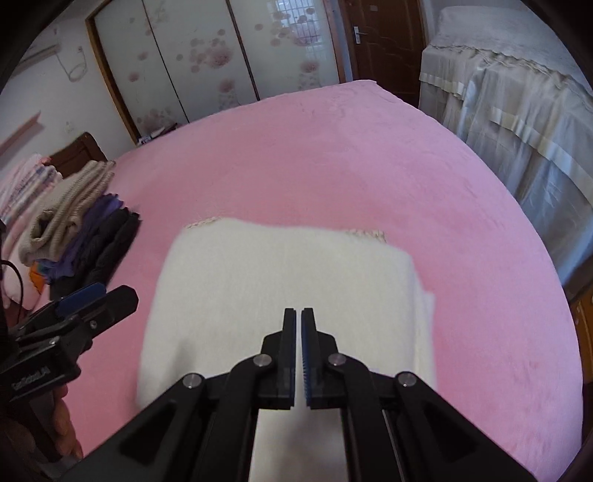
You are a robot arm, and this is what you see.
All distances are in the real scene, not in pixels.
How distant is the point at (434, 112) from the point at (348, 164)? -> 50.6 inches
Please tell me the depth of the point at (348, 164) as seen from the camera. -> 15.6 inches
Depth reading at the point at (434, 112)? -> 42.0 inches
